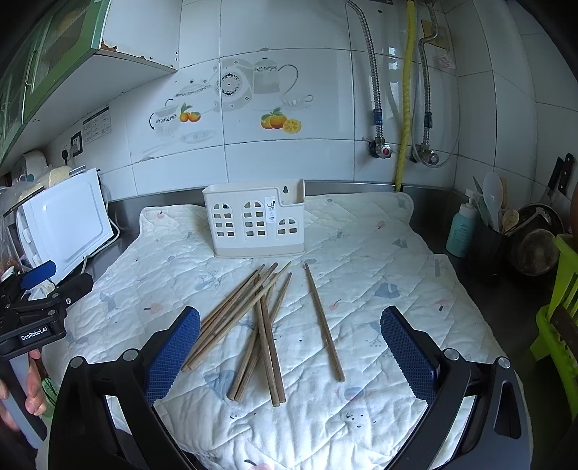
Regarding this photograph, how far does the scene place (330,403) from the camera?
7.32 inches

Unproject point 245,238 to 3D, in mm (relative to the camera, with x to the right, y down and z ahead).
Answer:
(-84, -16, 432)

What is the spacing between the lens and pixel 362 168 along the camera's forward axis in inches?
20.77

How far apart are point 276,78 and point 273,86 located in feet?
0.07

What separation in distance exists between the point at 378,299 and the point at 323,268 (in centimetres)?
12.3

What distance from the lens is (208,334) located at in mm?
273

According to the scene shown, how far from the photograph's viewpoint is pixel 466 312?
0.864 ft

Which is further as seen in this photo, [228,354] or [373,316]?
[373,316]

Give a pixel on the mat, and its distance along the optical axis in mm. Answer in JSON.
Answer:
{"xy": [397, 271], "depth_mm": 377}

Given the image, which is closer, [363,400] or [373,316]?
[363,400]

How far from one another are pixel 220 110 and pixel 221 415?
1.998 ft

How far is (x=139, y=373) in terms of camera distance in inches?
2.16

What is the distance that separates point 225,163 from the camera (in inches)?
21.34

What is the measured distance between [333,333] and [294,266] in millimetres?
167

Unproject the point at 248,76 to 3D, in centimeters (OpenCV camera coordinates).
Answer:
(-9.7, -41.8, 42.6)

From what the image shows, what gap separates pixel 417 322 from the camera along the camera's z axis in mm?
267

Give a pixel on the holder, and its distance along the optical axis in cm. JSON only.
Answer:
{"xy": [256, 224], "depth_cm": 41.9}

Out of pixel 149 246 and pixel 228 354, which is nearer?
pixel 228 354

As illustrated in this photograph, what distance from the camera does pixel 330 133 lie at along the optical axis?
19.35 inches
